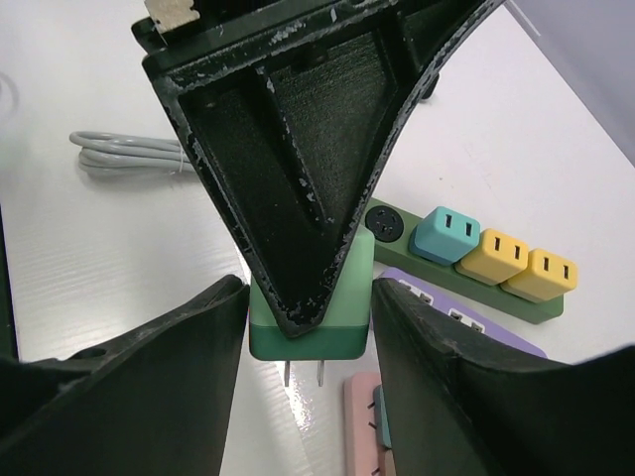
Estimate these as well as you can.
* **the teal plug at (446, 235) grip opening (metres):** 0.047
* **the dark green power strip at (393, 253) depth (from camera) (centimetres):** 34.1
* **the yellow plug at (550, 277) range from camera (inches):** 12.0
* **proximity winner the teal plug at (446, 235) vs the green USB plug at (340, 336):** green USB plug
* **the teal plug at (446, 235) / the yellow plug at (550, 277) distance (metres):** 0.089
